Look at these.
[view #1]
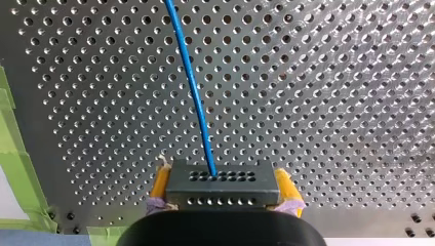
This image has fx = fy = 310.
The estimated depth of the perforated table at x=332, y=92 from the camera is 13.3 inches.
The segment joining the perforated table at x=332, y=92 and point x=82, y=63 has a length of 10.6 inches.
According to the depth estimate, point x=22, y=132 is 14.7 inches from the camera.
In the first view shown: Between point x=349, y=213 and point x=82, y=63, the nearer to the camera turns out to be point x=82, y=63.
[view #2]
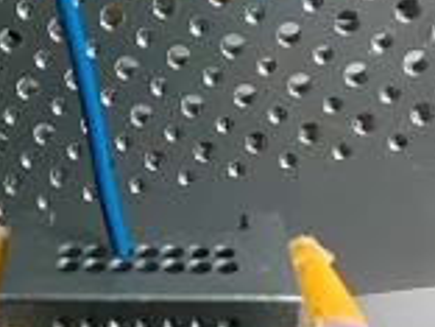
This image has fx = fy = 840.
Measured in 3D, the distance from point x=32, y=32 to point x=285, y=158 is 4.1 inches.
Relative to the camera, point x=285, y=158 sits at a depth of 12.4 inches.
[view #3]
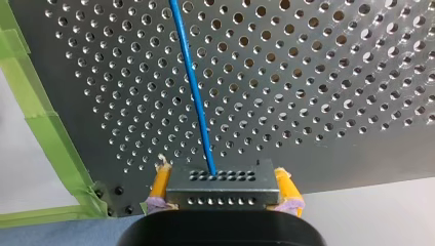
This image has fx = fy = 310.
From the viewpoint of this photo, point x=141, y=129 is 12.8 inches away.
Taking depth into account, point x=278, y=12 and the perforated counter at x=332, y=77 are 2.9 inches apart.
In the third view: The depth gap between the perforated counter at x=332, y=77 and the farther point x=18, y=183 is 4.7 inches.
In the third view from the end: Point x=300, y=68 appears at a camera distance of 12.7 inches.
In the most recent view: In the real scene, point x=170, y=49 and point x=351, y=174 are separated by 8.5 inches, point to point.
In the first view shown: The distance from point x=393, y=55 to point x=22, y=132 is 16.7 inches.
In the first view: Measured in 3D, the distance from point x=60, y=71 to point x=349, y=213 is 15.9 inches.
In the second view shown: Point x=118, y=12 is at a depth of 11.5 inches.
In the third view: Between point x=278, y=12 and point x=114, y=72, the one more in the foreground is point x=278, y=12.
